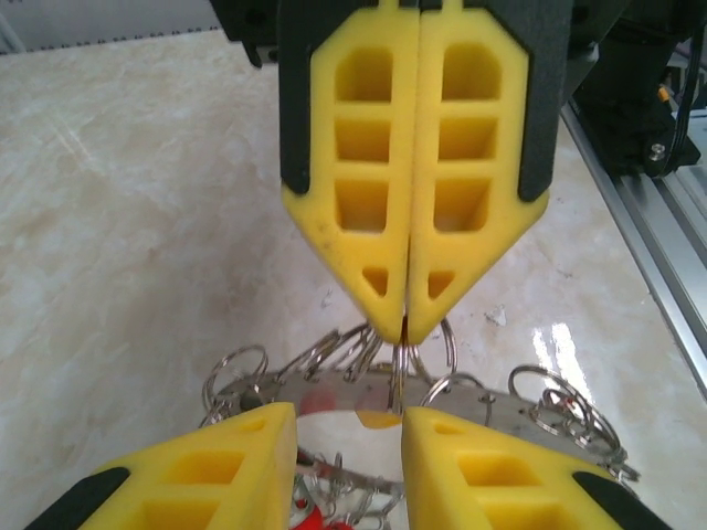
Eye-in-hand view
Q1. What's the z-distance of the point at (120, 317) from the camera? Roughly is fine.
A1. 317mm.

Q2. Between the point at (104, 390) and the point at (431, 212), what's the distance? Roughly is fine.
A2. 283mm.

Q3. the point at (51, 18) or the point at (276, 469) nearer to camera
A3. The point at (276, 469).

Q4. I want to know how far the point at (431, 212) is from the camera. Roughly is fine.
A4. 82mm.

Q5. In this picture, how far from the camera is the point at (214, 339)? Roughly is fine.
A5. 298mm.

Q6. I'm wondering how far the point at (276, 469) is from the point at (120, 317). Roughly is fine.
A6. 289mm.

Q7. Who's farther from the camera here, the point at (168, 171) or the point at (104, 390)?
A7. The point at (168, 171).

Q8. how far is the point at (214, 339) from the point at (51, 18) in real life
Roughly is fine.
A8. 642mm.

